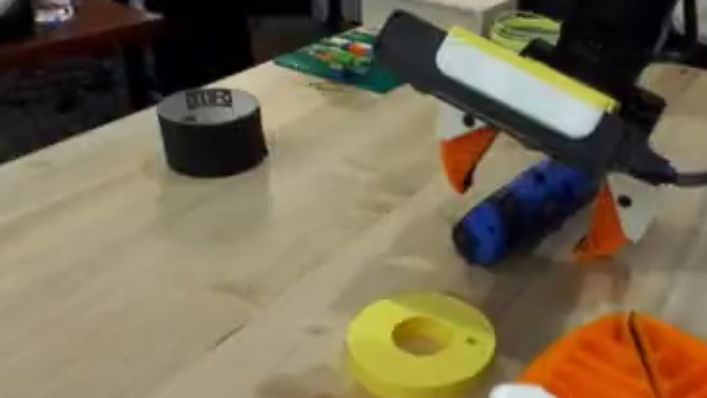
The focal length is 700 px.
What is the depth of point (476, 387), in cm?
41.4
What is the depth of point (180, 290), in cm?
47.2
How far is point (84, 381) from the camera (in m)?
0.398
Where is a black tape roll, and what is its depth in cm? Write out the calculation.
Position in the image: (207, 116)
Edges: (163, 140), (259, 124)
Span in the image = sqrt((259 - 163)**2 + (140 - 124)**2) = 97 px
Actual span ~ 7.9 cm
Depth = focal length * actual span / span in the image = 700 * 7.9 / 97 = 57.0 cm
